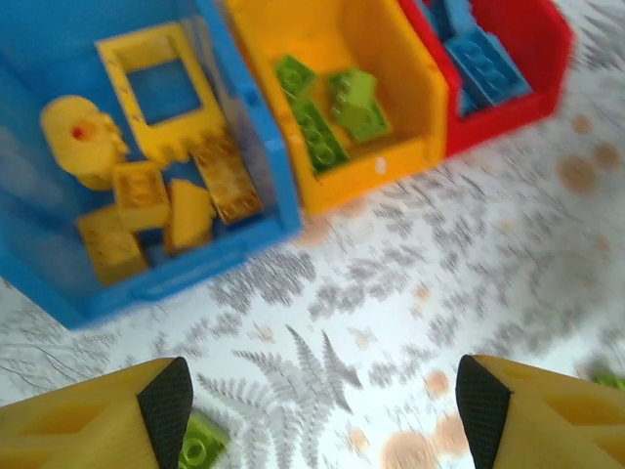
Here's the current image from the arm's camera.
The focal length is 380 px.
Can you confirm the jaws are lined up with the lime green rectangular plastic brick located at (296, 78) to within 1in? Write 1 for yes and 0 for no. 0
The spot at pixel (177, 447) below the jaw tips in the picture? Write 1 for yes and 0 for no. 1
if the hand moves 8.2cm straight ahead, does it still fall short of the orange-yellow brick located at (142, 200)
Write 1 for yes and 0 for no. 1
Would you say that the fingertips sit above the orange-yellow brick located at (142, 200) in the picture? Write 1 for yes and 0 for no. 0
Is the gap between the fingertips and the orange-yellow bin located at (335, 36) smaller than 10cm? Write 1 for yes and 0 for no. 0
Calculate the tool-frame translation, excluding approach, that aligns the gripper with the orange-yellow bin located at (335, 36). right by 0.6in, up by 3.3in
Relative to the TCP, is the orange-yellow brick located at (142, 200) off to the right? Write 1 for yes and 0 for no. 0
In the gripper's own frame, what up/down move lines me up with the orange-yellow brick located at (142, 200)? down by 0.8in
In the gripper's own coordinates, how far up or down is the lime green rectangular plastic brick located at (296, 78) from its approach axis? up by 2.0in
